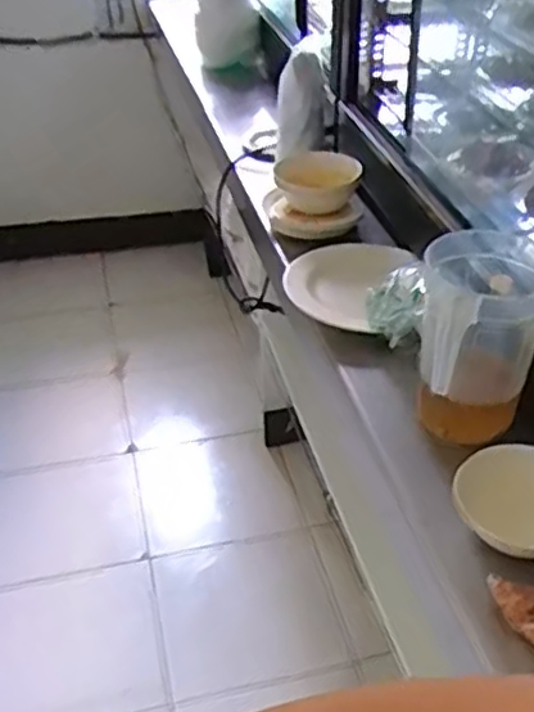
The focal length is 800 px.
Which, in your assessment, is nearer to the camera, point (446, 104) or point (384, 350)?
point (384, 350)

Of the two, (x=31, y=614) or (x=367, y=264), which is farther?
(x=31, y=614)

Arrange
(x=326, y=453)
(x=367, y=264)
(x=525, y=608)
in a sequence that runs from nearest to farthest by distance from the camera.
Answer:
(x=525, y=608)
(x=367, y=264)
(x=326, y=453)

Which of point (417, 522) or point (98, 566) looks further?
point (98, 566)

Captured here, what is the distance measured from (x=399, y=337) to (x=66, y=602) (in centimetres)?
130.8

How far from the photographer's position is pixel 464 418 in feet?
3.01

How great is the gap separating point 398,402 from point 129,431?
4.691ft

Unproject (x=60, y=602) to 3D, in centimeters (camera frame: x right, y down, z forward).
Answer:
(-50.3, 60.4, 195.5)

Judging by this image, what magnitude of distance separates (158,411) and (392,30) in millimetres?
1352

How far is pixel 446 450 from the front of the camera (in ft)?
3.09

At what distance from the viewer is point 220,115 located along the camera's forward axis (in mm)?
2174

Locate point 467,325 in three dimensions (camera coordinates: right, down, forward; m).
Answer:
(0.203, -0.030, 0.804)

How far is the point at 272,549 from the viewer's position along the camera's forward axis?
1.99 meters

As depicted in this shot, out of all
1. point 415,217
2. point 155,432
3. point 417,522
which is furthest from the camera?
point 155,432

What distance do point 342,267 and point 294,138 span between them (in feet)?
1.52

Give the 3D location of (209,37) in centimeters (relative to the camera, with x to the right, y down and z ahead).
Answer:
(-14.9, -84.3, 223.2)

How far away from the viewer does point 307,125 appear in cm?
156.7

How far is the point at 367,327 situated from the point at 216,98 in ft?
4.18

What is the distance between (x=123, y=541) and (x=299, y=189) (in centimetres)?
106.8

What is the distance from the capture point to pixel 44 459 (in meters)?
2.28

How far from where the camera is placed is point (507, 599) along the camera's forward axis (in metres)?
0.70

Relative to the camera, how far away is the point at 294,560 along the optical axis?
1985 millimetres

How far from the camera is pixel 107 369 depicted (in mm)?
2610
